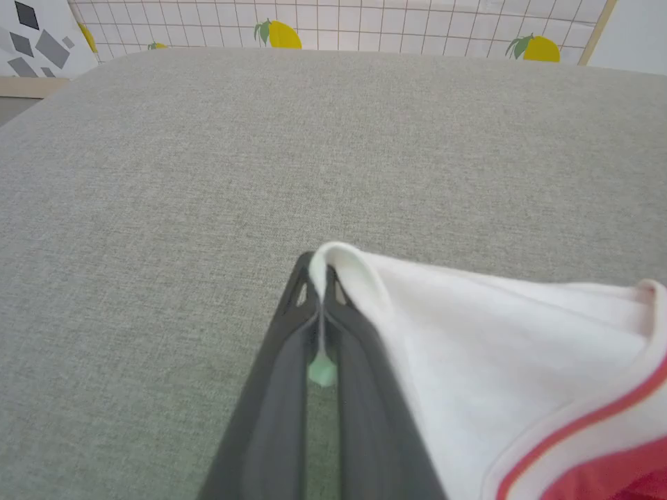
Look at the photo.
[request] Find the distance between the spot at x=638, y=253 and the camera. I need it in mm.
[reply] 161 millimeters
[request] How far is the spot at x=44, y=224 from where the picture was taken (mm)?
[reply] 176 millimeters
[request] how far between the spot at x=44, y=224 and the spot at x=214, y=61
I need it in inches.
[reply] 9.4 inches
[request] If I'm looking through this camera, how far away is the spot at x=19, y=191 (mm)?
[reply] 196 millimeters
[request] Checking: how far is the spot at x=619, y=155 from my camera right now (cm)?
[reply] 20.9 centimeters
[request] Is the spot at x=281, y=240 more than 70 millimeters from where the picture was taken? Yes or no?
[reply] yes
